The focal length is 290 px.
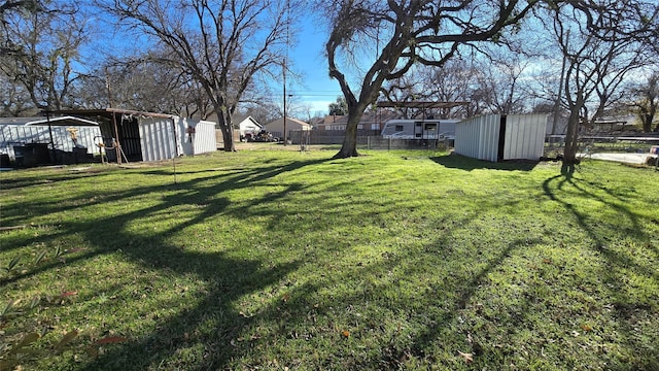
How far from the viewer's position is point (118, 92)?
28.0 m

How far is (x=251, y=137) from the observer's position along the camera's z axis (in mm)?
45219

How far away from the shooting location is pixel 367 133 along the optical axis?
39.6m

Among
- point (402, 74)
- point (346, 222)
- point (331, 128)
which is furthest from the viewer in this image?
point (331, 128)

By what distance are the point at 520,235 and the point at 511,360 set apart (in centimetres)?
239

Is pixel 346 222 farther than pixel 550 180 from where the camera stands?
No

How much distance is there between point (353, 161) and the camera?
39.9 ft

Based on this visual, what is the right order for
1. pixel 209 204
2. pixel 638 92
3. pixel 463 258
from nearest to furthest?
pixel 463 258 → pixel 209 204 → pixel 638 92

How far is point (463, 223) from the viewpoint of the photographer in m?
4.28

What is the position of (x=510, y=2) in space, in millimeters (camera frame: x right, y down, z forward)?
(5702, -5766, 9242)

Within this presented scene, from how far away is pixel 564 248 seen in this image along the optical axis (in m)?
3.37

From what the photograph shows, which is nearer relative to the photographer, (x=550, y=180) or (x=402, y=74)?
(x=550, y=180)

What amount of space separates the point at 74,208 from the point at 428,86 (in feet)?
126

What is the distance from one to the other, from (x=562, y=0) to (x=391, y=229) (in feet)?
31.3

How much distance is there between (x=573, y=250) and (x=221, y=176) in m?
8.18

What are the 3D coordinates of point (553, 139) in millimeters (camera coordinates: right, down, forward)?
(13344, -2730, 17453)

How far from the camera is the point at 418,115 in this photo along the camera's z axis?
3853 cm

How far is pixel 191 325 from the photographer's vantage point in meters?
2.18

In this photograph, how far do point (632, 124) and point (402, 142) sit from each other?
4206cm

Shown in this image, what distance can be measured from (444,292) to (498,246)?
1352mm

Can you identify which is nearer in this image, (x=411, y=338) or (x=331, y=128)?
(x=411, y=338)

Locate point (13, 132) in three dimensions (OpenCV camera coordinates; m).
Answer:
(-14.84, -2.49, 13.77)

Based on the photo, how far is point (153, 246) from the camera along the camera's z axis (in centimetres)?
359
